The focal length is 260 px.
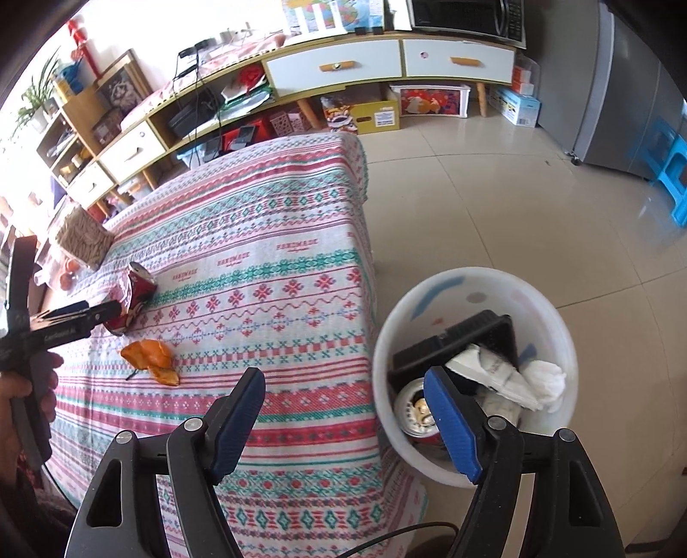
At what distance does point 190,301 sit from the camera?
0.243 m

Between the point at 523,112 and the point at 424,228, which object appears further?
the point at 523,112

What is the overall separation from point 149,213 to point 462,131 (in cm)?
105.5

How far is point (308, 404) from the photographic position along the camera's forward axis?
7.28 inches

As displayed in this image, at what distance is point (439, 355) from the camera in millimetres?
193

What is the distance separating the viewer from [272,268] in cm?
23.9

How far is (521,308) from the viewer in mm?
217

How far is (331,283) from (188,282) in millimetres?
163

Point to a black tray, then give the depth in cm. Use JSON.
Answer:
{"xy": [468, 339], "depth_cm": 18.7}

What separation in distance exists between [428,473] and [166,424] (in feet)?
0.748

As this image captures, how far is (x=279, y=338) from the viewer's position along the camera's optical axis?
0.682 feet

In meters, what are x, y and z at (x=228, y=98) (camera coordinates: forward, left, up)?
(0.732, 0.460, 0.798)

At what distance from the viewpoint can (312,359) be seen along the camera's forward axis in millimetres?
200

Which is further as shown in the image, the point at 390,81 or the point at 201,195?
the point at 390,81

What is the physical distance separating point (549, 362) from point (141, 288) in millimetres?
439

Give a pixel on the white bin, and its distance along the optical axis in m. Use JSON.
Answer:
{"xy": [472, 378], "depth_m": 0.170}

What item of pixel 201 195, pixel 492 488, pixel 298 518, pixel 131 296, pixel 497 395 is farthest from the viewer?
pixel 201 195

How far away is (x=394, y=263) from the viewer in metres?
0.591

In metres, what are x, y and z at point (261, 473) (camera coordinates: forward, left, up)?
(0.159, 0.062, -0.127)
